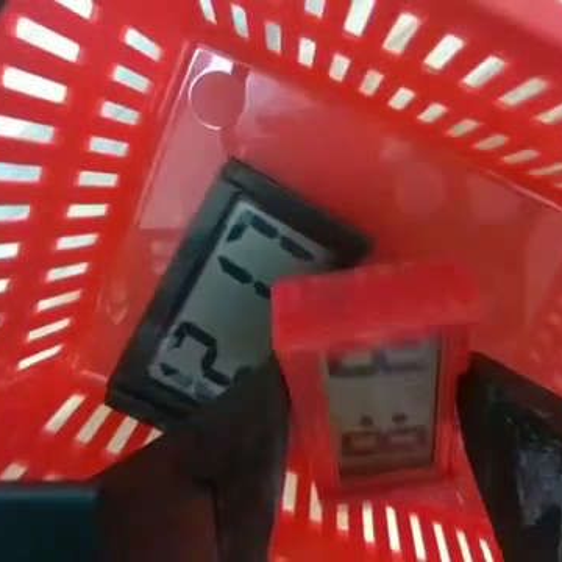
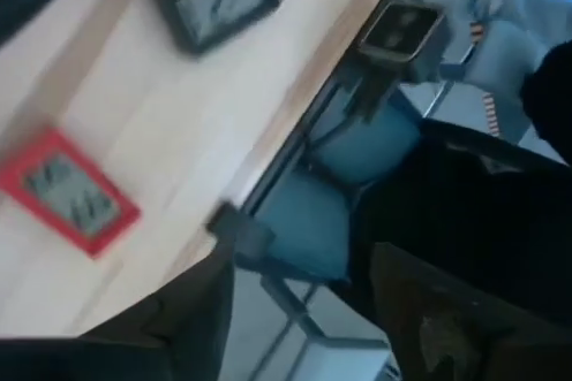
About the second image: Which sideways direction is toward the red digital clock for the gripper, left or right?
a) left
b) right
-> a) left
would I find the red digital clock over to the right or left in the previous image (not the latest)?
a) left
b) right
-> b) right
